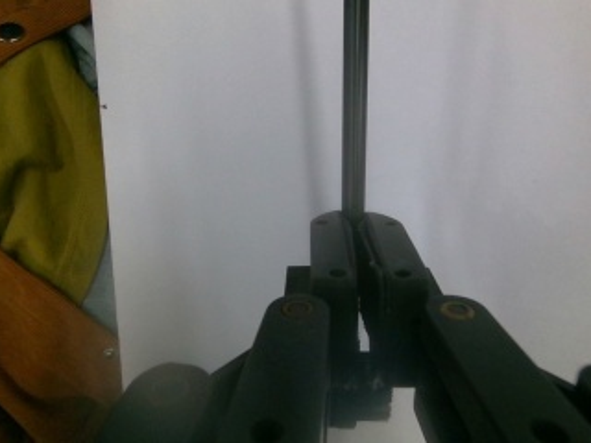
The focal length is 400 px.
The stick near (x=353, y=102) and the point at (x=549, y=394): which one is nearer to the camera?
point at (x=549, y=394)
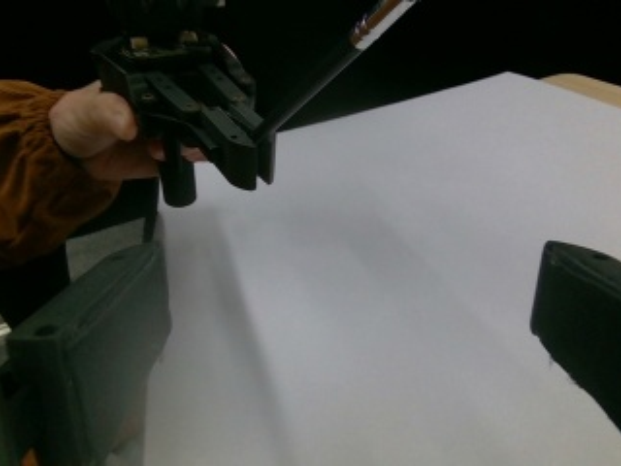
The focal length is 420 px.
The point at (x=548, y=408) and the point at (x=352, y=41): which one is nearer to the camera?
point at (x=352, y=41)
